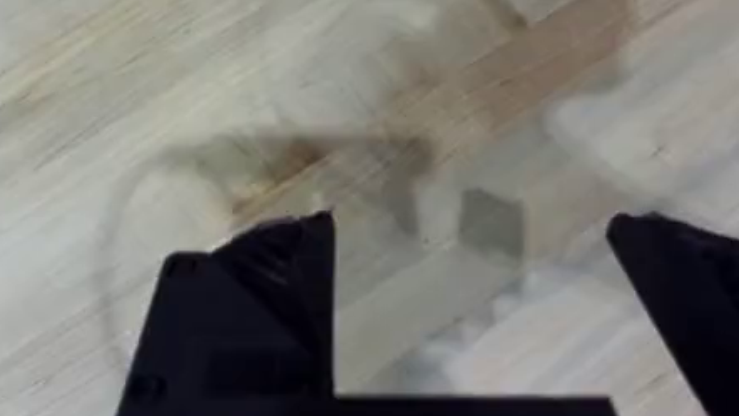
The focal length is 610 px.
> How far is pixel (440, 65) from pixel (79, 390)? Answer in centimetres.
31.5 centimeters
> what depth is pixel (209, 137) at
Answer in centimetres.
39.0 centimeters
> From where this photo was taken, how far away is pixel (440, 65)? Answer in centimetres.
41.0 centimeters
> Compute the norm of the vector from pixel (209, 137) to pixel (562, 87). Answer in centimetres.
24.1 centimeters
> Quick check: how far is pixel (649, 405) from pixel (15, 152)? Answer in centimetres.
45.1 centimeters
